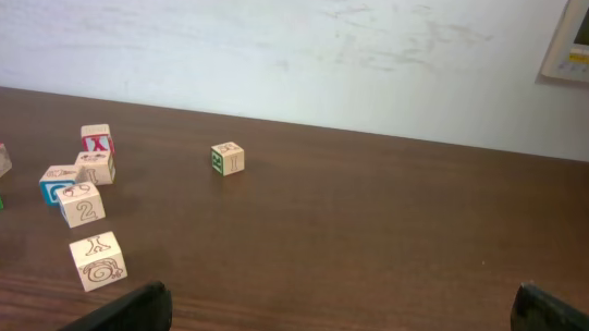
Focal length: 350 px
How far does the lettered cube near (97,255) sit to either side of the jaws?
A) left 19.0cm B) right 19.0cm
A
how far is the lettered cube near (97,255) in front of gripper along the direction its pointing
A) 14.8cm B) 27.2cm
A
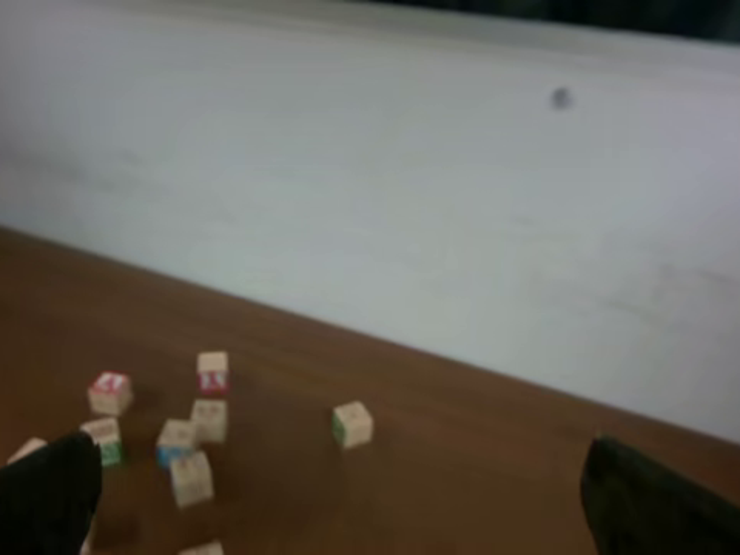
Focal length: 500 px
How far does the pale block near (352,417) sit to either side of the jaws? Report lengths in centimetres.
right 1.1cm
how far is the pale block near (352,417) in front of gripper along the direction its pointing
A) 33.0cm B) 16.8cm
A
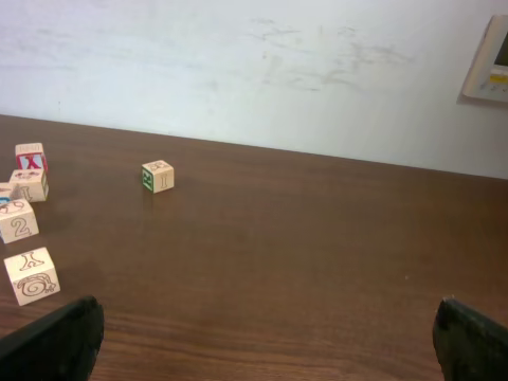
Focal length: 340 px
How far does the pale block near (31,269) sit to either side of the jaws?
A) right 19.1cm B) left 19.1cm
B
how far is the pale block near (31,269) in front of gripper along the direction its pointing
A) 14.9cm B) 9.1cm
A
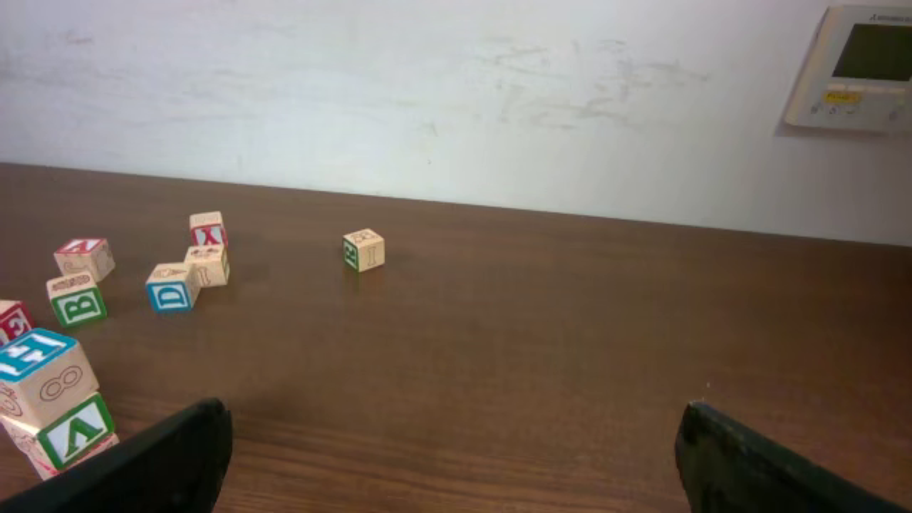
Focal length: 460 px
How far does the baseball block near (49,379) sit to either side of the jaws?
A) right 18.8cm B) left 18.8cm
B
how far is the baseball block near (49,379) in front of gripper along the direction its pointing
A) 3.1cm B) 9.6cm C) 6.6cm D) 4.5cm
B
